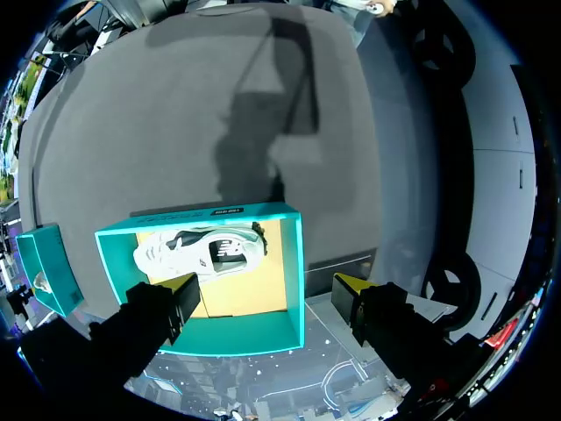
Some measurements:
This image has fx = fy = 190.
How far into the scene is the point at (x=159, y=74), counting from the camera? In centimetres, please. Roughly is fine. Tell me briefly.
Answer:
Looking through the camera, the point at (x=159, y=74) is about 30 centimetres away.
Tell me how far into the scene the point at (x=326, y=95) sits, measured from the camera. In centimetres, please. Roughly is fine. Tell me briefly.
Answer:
Along the camera's viewing axis, the point at (x=326, y=95) is 37 centimetres out.
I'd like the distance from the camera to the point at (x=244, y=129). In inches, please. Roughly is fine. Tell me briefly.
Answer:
The point at (x=244, y=129) sits 14 inches from the camera.
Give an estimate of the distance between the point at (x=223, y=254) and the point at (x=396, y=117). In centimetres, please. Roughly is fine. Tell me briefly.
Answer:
The straight-line distance between the point at (x=223, y=254) and the point at (x=396, y=117) is 159 centimetres.
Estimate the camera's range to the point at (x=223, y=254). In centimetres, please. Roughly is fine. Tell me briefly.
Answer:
From the lens, the point at (x=223, y=254) is about 35 centimetres away.
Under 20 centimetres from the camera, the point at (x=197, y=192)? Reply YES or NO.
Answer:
NO
